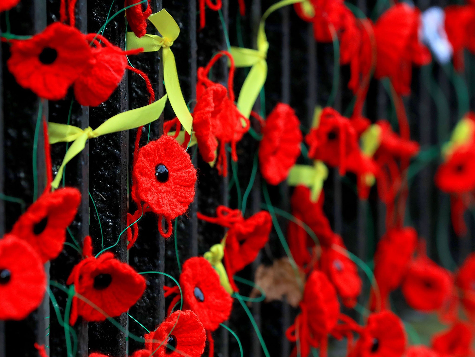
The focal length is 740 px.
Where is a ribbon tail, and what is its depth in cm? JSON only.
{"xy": [175, 91], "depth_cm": 73.6}
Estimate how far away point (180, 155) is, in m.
0.704
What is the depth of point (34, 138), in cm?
65.0
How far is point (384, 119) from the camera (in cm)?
110.3
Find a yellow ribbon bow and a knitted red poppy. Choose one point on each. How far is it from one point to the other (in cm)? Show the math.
Yellow ribbon bow: at (168, 61), depth: about 73.6 cm
Knitted red poppy: at (224, 116), depth: about 78.2 cm
Difference across the image: about 7.6 cm
Depth difference = 78.2 - 73.6 = 4.6 cm
Total distance = sqrt(difference across the image^2 + depth difference^2) = sqrt(7.6^2 + 4.6^2) = 8.9 cm
